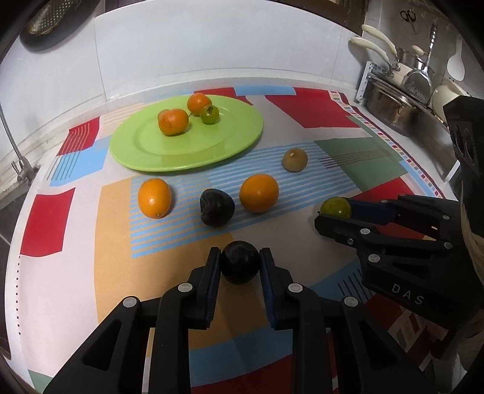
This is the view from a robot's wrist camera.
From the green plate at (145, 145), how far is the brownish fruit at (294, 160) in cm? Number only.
18.7

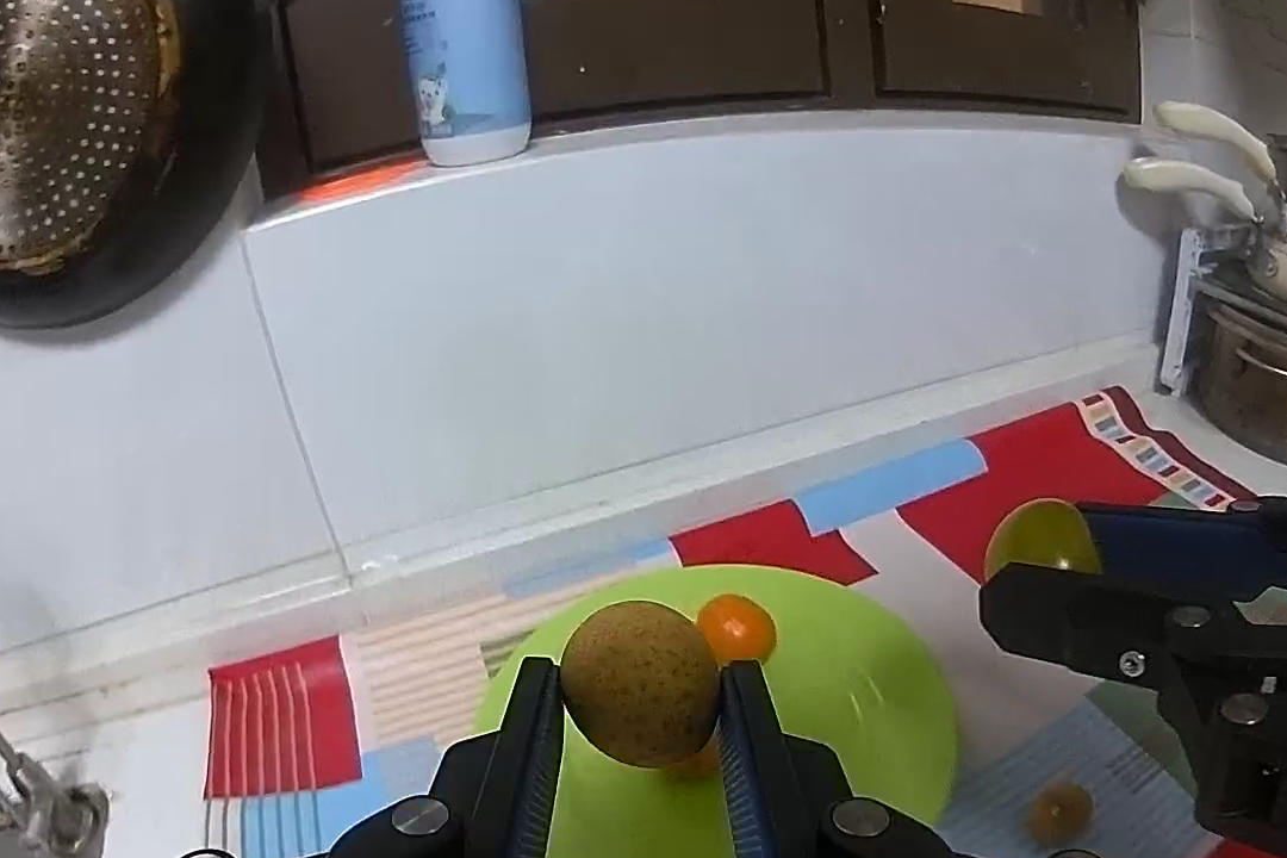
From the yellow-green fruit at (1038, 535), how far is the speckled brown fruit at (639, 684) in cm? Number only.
8.9

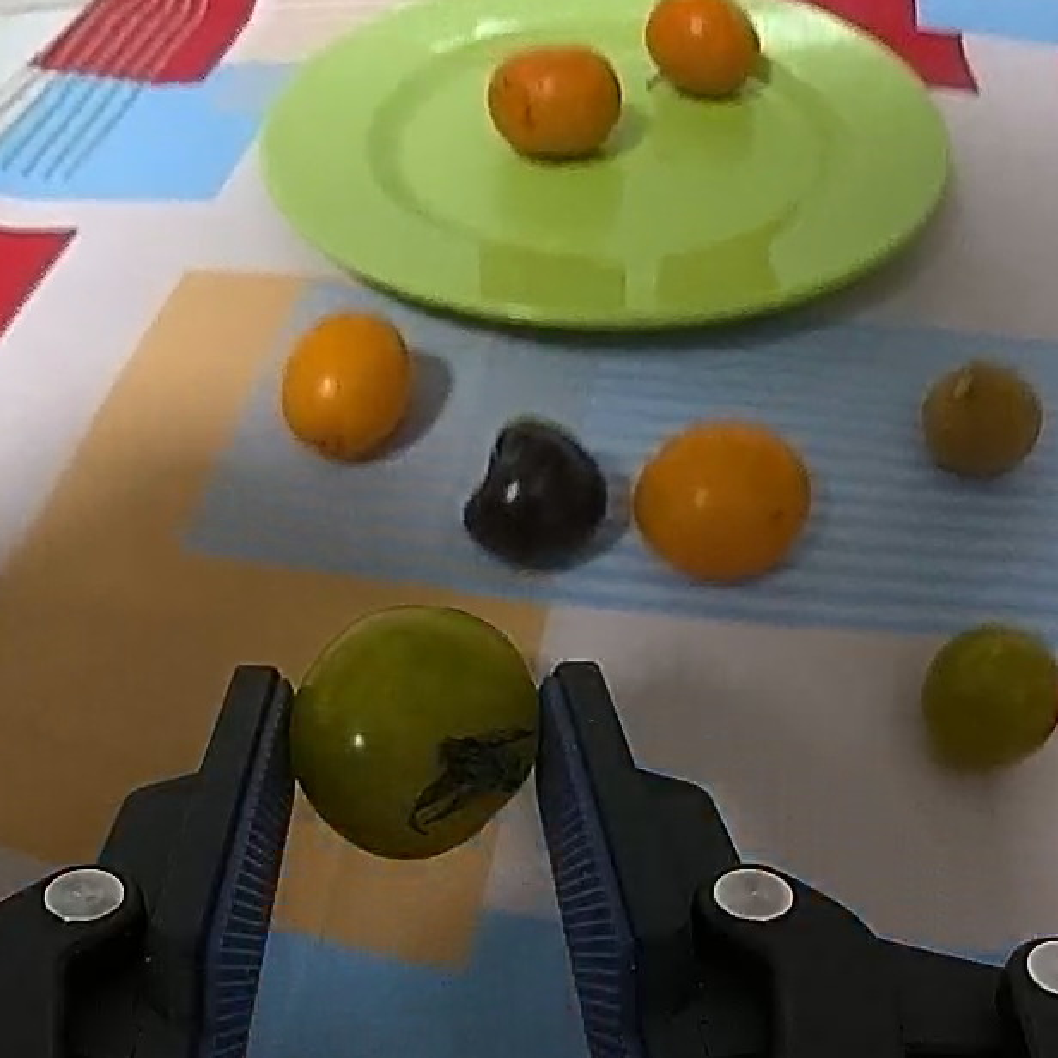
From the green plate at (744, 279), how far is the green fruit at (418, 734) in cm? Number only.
18.9

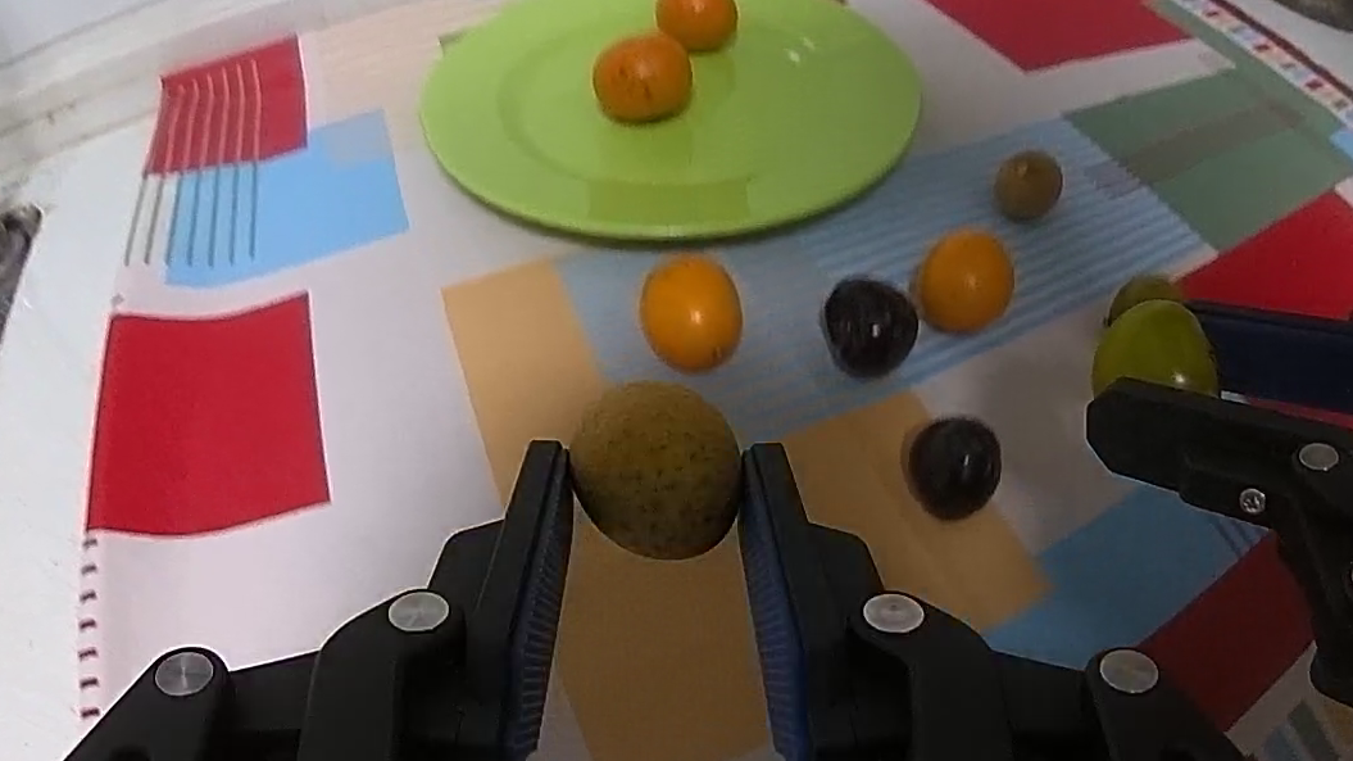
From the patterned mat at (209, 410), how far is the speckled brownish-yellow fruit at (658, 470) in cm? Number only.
19.4

